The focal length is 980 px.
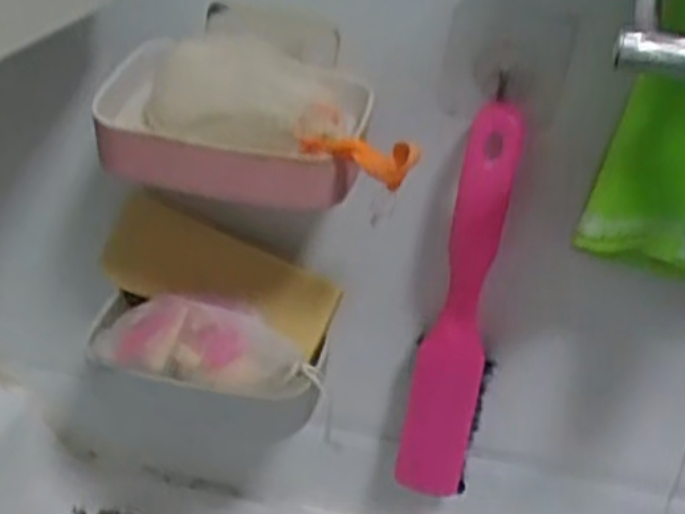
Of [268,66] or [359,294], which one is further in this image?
[359,294]

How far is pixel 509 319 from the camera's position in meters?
0.55

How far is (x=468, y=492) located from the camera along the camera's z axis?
609 mm

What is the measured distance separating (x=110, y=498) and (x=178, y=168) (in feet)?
0.97

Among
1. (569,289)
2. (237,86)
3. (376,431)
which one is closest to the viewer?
(237,86)

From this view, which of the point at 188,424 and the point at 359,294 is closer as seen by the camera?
the point at 359,294

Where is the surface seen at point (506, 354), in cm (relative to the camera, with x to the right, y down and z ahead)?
(9.4, 5.6, 55.8)

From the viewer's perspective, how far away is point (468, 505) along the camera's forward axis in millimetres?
613

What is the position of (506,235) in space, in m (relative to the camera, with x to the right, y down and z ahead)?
(0.089, -0.012, 0.525)

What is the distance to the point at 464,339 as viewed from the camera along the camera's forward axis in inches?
21.60

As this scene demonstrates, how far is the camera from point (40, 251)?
1.956ft

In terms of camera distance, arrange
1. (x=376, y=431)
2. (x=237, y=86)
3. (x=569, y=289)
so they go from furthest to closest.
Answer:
(x=376, y=431), (x=569, y=289), (x=237, y=86)

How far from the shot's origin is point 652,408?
0.57 metres

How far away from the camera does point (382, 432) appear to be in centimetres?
60.8

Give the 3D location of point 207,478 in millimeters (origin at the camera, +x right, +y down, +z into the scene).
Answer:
(-88, 144, 638)

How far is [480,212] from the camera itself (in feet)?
1.67

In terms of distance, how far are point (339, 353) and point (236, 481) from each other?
4.99 inches

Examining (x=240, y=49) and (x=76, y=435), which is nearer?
(x=240, y=49)

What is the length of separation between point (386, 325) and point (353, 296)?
0.03m

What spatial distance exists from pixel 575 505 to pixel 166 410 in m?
0.27

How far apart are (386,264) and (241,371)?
0.09 metres

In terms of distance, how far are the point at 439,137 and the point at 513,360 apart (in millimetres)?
136

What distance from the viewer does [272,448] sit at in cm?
62.9
